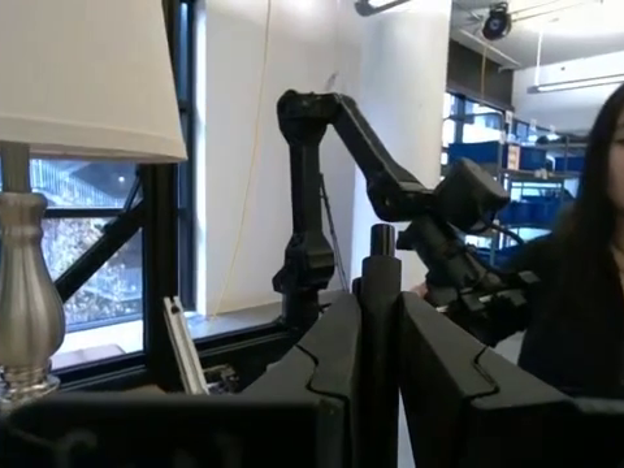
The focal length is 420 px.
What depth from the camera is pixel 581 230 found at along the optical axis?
66.9 cm

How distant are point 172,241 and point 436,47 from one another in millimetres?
2833

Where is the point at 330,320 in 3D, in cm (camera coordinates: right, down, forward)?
(0.4, 1.8, 8.5)

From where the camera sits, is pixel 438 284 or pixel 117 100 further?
pixel 438 284

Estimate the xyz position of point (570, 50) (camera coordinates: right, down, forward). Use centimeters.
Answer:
(237.8, -169.7, 371.6)

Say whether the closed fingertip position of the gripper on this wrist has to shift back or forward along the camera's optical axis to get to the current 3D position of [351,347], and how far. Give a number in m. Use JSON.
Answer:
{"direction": "back", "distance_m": 0.035}

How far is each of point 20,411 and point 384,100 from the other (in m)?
3.011

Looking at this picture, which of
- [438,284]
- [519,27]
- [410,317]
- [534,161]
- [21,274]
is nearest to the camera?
[410,317]

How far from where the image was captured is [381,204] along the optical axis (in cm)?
56.0

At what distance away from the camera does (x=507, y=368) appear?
0.065 meters

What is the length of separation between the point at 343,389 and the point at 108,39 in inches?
12.40

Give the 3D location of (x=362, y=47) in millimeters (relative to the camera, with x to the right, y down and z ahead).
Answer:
(350, -1291, 2899)

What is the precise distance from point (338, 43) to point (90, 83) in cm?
281.3

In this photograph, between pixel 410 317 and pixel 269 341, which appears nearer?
pixel 410 317

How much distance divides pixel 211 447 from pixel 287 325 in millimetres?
684

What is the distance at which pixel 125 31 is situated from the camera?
0.305 m

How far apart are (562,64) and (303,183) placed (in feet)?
13.926

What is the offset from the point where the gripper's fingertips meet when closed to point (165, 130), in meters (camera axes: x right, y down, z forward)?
(-0.129, -0.100, 0.223)

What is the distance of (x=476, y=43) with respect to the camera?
3.956 metres

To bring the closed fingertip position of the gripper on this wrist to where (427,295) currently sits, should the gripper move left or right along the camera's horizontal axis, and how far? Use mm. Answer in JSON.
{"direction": "right", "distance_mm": 109}

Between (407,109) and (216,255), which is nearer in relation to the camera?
(216,255)

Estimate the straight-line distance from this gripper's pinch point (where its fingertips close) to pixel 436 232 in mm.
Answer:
428

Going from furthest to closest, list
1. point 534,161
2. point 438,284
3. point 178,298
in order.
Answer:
point 534,161
point 178,298
point 438,284

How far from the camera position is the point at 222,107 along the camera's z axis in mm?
2510

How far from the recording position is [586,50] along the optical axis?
3.644 metres

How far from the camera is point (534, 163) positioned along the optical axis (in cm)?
333.5

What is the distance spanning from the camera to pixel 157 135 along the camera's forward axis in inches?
12.73
